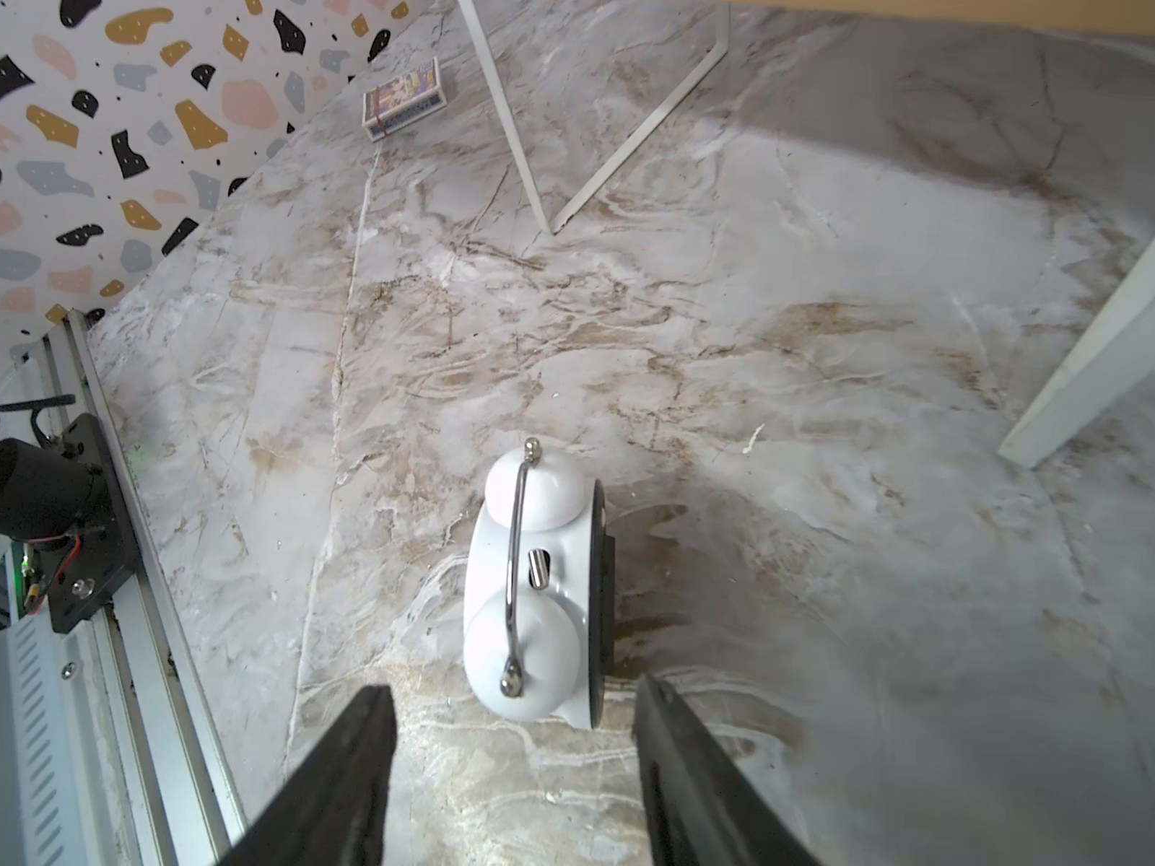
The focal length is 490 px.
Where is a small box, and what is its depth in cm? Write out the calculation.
Location: (406, 97)
Opposite edges: (363, 121), (440, 81)
Size in the image = √((440 − 363)² + (121 − 81)²) = 87 px
True size ≈ 8.8 cm
Distance = focal length × true size / size in the image = 490 × 8.8 / 87 = 49.6 cm
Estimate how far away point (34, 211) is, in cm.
52.8
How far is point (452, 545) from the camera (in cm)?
27.6
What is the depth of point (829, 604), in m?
0.20
